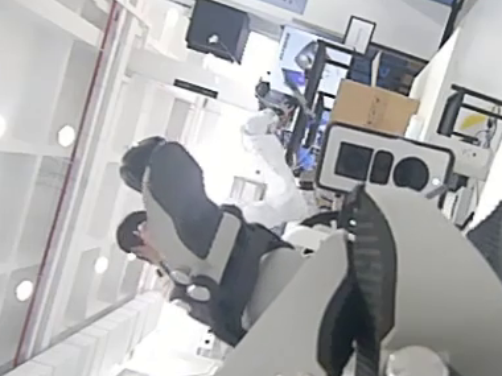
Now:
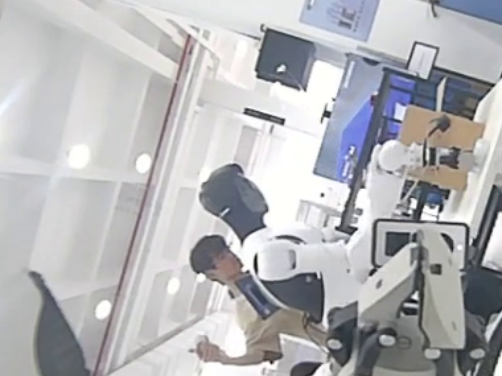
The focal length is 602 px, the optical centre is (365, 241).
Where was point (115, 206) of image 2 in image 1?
[36, 181]
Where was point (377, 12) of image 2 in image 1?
out of view
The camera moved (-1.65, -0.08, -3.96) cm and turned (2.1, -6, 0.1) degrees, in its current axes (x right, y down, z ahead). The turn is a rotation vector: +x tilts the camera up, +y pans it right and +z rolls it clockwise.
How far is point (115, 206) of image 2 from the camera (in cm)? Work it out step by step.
Match in image 1: (36, 181)
Lens distortion: too large to triangulate
Depth ~ 587.7 cm
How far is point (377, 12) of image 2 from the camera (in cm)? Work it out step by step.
Match in image 1: out of view, so can't triangulate
Depth ~ 465.2 cm
